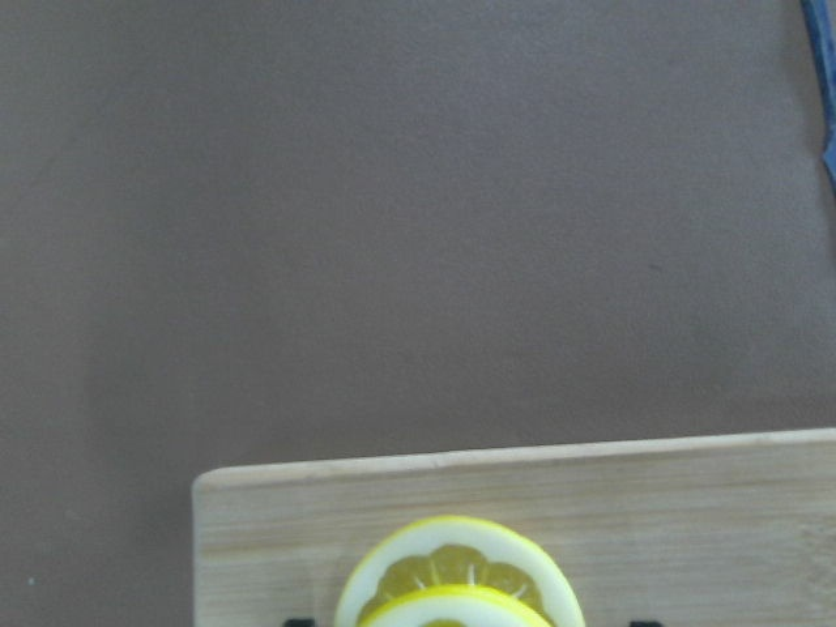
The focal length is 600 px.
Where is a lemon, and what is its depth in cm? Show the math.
Location: (436, 551)
Endpoints: (354, 571), (559, 571)
Size in the image = 559 - 354 = 205 px
Actual size ≈ 4.8 cm
Depth = focal length · actual size / size in the image = 600 · 4.8 / 205 = 14.0 cm
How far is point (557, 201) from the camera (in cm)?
18.0
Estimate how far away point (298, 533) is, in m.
0.16
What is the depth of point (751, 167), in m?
0.18
